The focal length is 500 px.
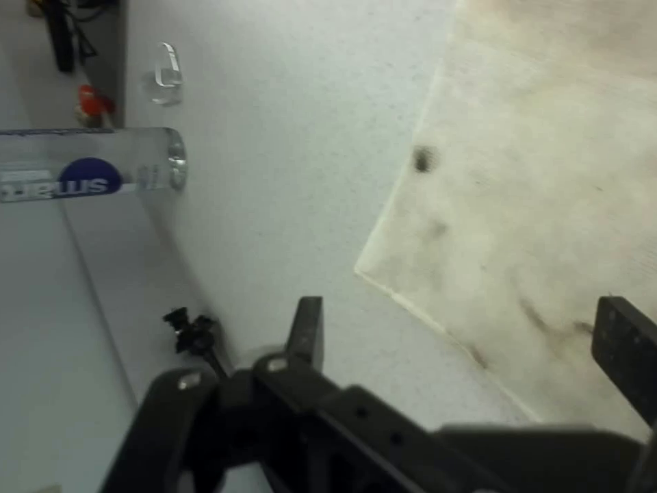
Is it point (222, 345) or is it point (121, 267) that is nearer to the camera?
point (222, 345)

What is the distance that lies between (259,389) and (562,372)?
17.1cm

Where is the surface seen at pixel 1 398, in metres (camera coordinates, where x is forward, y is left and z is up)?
(0.521, 0.324, -0.152)

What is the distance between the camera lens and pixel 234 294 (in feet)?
1.770

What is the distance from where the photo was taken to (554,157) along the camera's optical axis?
215 millimetres

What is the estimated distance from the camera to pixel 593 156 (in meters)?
0.201

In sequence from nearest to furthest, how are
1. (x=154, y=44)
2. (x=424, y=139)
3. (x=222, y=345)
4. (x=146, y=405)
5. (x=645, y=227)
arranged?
(x=146, y=405)
(x=645, y=227)
(x=424, y=139)
(x=222, y=345)
(x=154, y=44)

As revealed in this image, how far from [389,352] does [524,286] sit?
0.121 m

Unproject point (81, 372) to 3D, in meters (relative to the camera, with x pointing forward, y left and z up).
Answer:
(0.552, 0.262, -0.135)

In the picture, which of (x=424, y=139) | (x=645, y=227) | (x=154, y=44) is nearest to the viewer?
(x=645, y=227)

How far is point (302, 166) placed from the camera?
0.390 m

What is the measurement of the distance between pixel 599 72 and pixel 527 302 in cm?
10.7

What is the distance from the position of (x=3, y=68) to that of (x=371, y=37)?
3.537 feet

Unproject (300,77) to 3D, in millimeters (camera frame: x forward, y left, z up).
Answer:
(375, 20, 125)

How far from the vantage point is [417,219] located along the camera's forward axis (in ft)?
0.961

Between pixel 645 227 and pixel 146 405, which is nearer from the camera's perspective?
pixel 146 405

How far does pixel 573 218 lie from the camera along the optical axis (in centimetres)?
21.2

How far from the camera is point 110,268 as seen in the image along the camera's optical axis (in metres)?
0.666

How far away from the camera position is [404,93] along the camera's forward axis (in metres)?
0.287

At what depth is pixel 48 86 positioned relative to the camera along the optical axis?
41.64 inches

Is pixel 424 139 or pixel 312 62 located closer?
pixel 424 139

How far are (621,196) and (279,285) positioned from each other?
30.9 centimetres

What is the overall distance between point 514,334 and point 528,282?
0.029 metres
